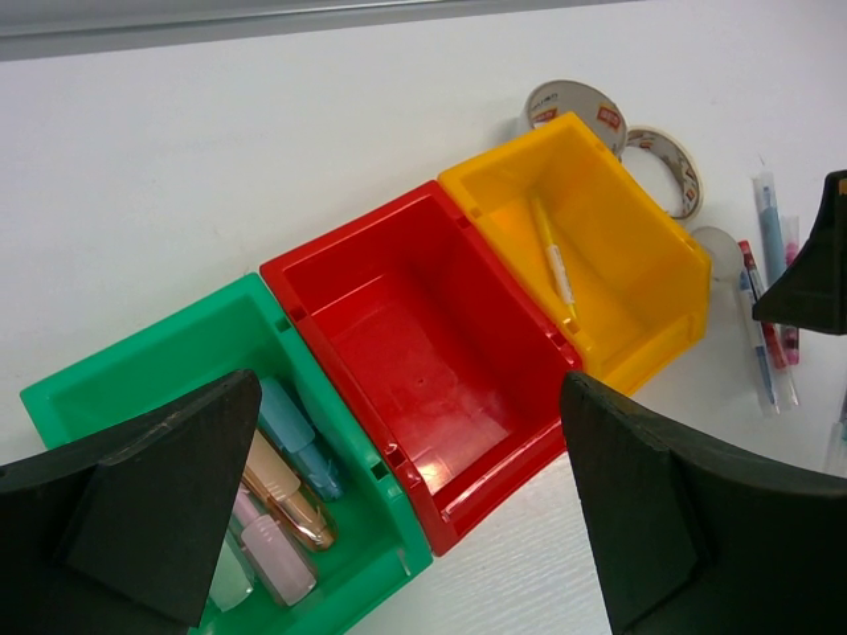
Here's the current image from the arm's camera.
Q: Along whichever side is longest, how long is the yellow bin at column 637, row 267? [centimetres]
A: Approximately 18.0 centimetres.
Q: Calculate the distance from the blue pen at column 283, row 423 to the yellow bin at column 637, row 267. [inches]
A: That's roughly 10.1 inches.
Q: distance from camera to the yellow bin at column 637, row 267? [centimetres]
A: Somewhere near 35.8 centimetres.
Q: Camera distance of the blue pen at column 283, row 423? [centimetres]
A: Somewhere near 30.6 centimetres.
